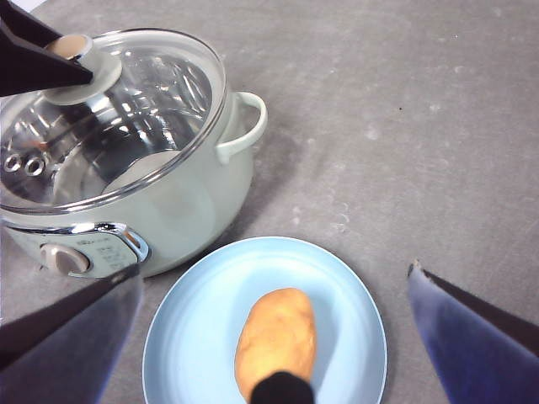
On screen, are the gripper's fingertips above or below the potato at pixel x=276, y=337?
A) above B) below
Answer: A
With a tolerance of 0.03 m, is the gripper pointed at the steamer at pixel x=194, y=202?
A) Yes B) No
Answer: B
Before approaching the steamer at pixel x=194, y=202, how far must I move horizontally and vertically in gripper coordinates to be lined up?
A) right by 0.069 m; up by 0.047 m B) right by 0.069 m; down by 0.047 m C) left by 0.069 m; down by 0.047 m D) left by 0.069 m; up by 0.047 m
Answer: C
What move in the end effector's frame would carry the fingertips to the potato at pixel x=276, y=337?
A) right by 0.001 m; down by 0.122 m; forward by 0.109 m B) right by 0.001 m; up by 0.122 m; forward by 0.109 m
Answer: A
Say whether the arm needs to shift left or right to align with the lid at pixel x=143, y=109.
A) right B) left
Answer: B
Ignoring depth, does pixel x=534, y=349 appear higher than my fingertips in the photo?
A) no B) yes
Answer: A
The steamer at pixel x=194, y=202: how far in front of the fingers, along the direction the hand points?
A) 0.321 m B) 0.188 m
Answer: B
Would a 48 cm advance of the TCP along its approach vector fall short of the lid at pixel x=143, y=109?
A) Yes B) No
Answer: B
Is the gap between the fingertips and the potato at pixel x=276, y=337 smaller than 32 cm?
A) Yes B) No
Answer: A
